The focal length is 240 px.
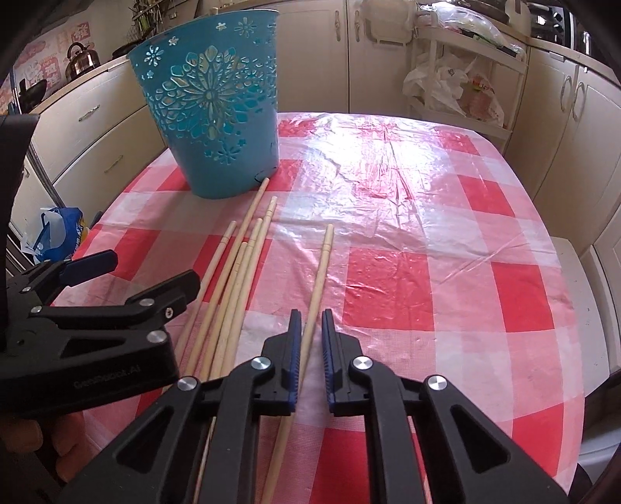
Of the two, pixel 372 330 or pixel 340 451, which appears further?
pixel 372 330

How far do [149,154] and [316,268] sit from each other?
146.2cm

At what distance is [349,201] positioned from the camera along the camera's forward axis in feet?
0.615

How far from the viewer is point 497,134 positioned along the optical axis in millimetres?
546

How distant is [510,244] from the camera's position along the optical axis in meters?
0.148

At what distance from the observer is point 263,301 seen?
0.457 ft

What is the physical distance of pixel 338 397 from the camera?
6.7 cm

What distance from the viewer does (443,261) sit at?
146mm

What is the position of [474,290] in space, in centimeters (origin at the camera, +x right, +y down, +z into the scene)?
(10.7, 2.0, 13.0)

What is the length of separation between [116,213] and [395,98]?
3.221 ft

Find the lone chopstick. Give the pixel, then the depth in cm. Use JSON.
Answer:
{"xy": [321, 272], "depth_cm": 14.9}

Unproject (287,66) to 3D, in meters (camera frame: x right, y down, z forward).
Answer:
(-0.104, -0.803, 0.744)

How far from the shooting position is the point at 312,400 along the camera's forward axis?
103 millimetres

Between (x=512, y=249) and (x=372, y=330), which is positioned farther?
(x=512, y=249)

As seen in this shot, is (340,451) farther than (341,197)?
No

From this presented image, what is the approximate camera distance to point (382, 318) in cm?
12.7

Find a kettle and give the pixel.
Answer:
[79,58]

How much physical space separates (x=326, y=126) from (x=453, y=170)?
0.557ft

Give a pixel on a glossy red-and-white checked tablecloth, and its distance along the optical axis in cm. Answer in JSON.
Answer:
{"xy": [427, 240], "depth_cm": 15.7}

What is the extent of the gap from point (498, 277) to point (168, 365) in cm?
19.7

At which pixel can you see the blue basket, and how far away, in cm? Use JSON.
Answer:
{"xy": [217, 116], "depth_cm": 13.8}
